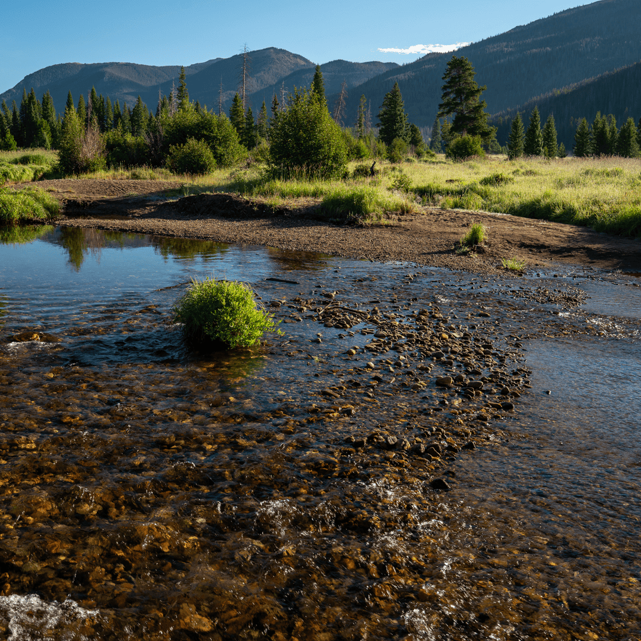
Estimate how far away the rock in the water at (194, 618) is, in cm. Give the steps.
Endpoints: (179, 622), (212, 622)
Physical size ≈ 19.4 cm
Apparent size = 212 - 179 = 33 px
Focal length ≈ 560 px
Depth = focal length × physical size / apparent size = 560 × 19.4 / 33 = 329.2 cm
